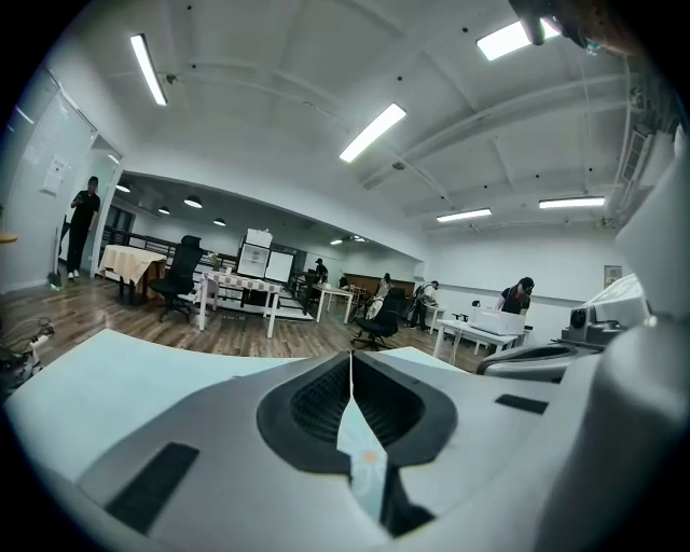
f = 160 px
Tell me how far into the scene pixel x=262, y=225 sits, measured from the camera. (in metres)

5.164

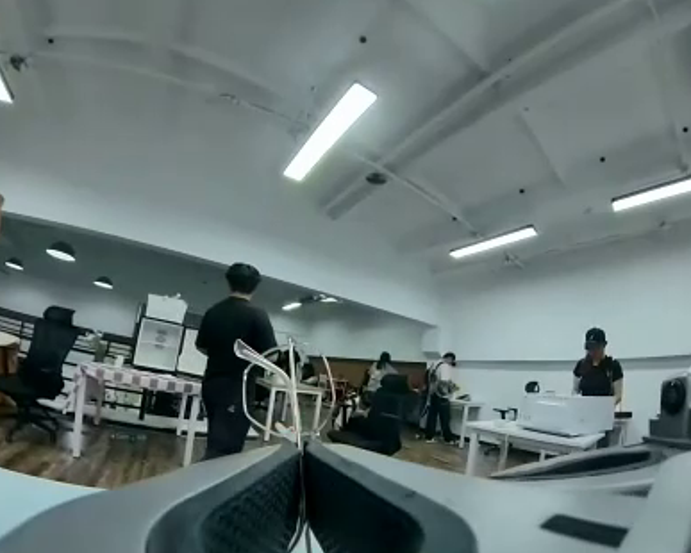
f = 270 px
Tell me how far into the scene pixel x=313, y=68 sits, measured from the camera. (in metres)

2.277

